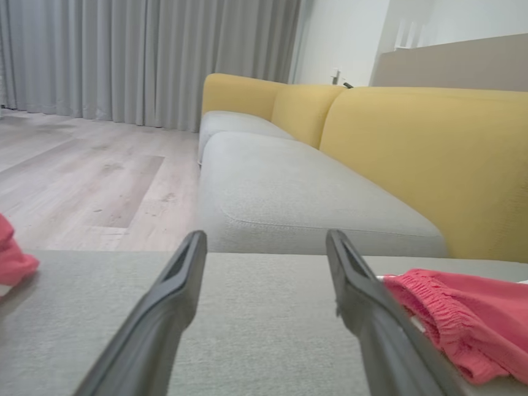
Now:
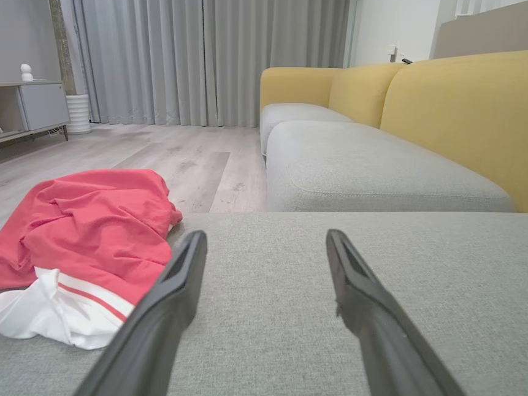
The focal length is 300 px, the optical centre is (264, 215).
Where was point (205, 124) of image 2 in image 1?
[141, 123]
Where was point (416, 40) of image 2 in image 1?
[357, 65]
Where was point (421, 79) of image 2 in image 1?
[362, 105]
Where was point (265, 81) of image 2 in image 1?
[209, 87]
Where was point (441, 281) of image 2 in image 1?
hidden
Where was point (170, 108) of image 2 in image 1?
[101, 102]
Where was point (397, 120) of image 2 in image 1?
[336, 142]
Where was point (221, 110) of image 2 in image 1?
[160, 110]
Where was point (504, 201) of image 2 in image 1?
[437, 239]
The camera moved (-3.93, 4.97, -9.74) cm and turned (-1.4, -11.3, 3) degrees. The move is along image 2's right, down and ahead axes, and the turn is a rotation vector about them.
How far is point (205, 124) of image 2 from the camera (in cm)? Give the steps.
Same point in image 1: (141, 123)
Lens distortion: small
Corrected for the turn = (141, 123) rotated by (1.4, 11.3, -3) degrees = (201, 125)
Disparity in x = 201 - 205 = -4 px, too small to triangulate
Depth by eye ≈ 367.7 cm
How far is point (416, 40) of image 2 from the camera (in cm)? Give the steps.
Same point in image 1: (357, 65)
Lens distortion: small
Corrected for the turn = (357, 65) rotated by (1.4, 11.3, -3) degrees = (419, 36)
Disparity in y = 36 - 40 = -4 px, too small to triangulate
Depth by eye ≈ 184.3 cm
